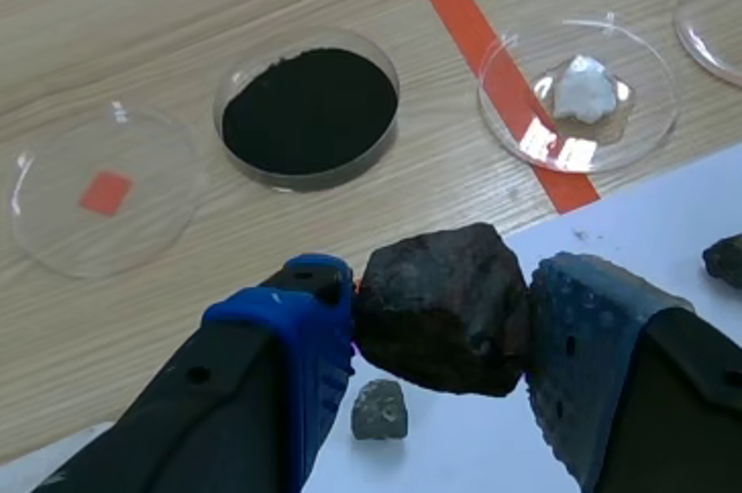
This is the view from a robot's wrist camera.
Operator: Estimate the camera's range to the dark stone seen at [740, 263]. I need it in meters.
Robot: 0.311
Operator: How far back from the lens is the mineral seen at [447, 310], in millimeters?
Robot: 138
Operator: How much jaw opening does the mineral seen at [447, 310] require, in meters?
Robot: 0.032
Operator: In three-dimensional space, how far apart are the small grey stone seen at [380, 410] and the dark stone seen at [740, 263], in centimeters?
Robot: 15.2
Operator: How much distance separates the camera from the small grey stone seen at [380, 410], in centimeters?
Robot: 29.4
